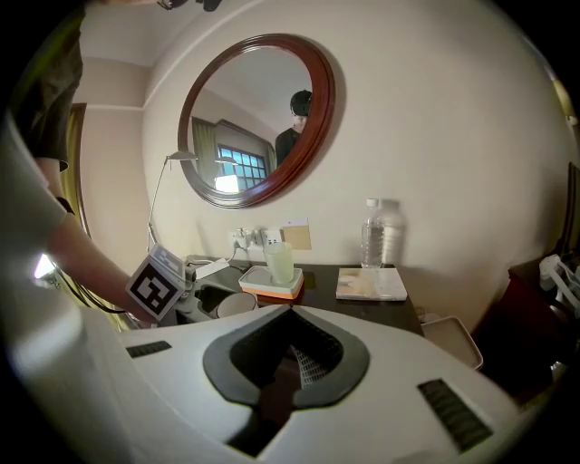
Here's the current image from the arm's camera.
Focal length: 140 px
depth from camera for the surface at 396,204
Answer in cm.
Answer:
I'd say 34.4 centimetres.
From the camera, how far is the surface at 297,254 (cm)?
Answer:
The depth is 51.9 centimetres.
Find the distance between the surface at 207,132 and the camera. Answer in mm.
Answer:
487 millimetres from the camera.
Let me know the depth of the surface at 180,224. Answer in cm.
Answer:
About 77.5 centimetres from the camera.
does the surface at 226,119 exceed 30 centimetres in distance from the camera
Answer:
yes
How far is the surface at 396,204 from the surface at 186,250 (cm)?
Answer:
That's roughly 120.9 centimetres.
